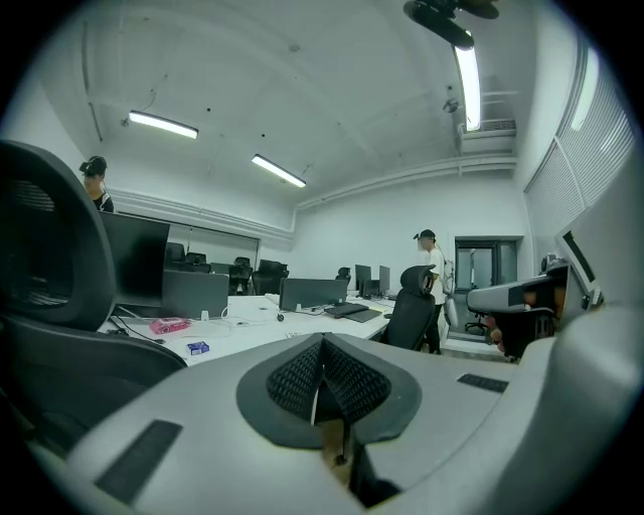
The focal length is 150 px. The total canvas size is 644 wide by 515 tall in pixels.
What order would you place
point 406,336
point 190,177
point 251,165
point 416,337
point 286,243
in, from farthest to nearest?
point 286,243, point 251,165, point 190,177, point 406,336, point 416,337

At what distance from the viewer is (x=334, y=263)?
346.3 centimetres

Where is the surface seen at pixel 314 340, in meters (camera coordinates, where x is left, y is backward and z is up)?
(0.005, -0.093, -0.054)

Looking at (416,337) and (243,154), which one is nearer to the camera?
(416,337)

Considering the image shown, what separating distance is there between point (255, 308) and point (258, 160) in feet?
8.037

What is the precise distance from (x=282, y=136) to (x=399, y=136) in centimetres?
212.5

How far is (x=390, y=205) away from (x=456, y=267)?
1641 millimetres

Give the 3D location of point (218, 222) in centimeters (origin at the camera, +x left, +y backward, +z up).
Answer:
(235.7, -304.7, 83.0)

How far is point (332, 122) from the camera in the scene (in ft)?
6.621

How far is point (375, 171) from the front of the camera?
3.127 meters

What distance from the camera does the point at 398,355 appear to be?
68 mm

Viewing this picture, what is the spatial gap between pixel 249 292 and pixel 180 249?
7.364 ft

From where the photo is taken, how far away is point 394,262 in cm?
260.6

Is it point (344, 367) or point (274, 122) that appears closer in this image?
point (344, 367)

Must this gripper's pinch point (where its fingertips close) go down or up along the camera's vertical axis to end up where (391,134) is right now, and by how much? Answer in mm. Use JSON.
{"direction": "up", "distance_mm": 2205}

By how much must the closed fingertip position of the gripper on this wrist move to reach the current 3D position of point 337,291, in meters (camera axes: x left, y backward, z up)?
(-0.148, -1.365, -0.267)

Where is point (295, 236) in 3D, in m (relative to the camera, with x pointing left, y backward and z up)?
(0.793, -4.477, 0.661)

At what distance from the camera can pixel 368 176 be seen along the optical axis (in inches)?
124.52

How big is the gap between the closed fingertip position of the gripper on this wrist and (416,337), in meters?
0.640

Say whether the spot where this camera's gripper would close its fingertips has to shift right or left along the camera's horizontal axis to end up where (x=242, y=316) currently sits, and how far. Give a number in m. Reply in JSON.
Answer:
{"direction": "left", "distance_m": 0.501}

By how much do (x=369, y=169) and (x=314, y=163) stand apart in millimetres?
1264

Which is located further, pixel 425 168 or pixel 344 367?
pixel 425 168

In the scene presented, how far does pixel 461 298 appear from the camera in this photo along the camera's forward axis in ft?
6.241

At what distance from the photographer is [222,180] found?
2772 millimetres

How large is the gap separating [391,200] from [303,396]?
3.296m

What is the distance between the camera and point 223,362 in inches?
2.39

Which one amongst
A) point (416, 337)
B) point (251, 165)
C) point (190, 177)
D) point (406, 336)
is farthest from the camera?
point (251, 165)
